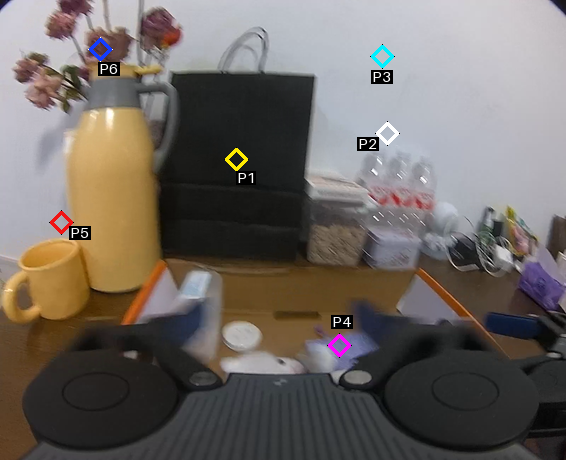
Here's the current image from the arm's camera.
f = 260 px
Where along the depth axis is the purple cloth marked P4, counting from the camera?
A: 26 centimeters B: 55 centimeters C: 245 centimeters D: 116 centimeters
A: 26 centimeters
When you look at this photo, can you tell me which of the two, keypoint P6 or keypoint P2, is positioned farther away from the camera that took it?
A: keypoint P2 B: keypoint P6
A: keypoint P2
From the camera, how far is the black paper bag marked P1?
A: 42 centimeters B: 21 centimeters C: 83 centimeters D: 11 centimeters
A: 42 centimeters
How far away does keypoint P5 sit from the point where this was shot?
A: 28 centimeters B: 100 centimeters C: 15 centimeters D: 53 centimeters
D: 53 centimeters
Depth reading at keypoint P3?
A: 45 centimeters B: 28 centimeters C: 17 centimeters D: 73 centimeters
A: 45 centimeters
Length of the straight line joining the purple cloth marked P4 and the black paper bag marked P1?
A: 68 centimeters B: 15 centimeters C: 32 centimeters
C: 32 centimeters
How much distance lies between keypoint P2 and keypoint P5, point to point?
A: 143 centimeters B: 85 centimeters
B: 85 centimeters
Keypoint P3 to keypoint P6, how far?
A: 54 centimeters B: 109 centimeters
A: 54 centimeters
